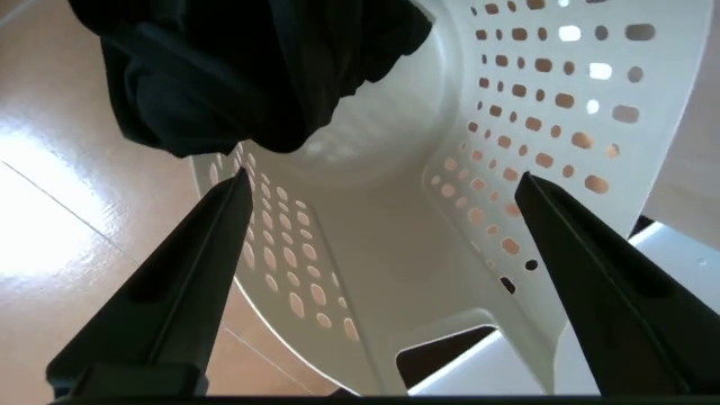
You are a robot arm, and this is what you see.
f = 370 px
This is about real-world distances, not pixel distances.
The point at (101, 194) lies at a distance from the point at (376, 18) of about 16.9 inches.
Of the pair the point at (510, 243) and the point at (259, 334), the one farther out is the point at (259, 334).
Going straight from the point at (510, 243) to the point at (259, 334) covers 19.1 inches.
